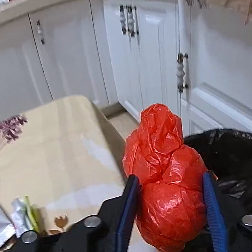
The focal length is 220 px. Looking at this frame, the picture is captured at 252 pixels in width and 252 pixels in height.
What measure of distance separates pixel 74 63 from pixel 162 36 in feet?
1.880

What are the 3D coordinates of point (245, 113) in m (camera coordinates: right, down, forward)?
(0.263, -0.029, 0.426)

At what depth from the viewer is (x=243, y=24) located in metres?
0.330

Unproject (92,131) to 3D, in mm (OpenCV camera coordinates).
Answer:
(-39, 6, 247)

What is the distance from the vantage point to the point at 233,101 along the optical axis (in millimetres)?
448

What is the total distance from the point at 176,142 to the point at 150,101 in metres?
0.752

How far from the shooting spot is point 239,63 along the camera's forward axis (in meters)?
0.382

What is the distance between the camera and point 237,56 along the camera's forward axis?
1.251 ft

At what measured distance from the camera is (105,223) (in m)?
0.081

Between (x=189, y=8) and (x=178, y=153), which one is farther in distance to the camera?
(x=189, y=8)

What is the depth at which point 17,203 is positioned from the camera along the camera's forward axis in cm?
16.3

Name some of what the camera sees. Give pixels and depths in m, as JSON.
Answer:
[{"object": "floral tabletop", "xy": [61, 150], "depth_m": 0.230}]

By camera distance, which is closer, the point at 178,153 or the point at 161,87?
the point at 178,153

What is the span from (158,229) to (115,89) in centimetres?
116.1

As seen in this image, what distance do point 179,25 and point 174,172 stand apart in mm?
498

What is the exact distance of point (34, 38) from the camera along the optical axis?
0.877 m

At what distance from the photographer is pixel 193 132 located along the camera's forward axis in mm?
652

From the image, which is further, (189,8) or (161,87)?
(161,87)
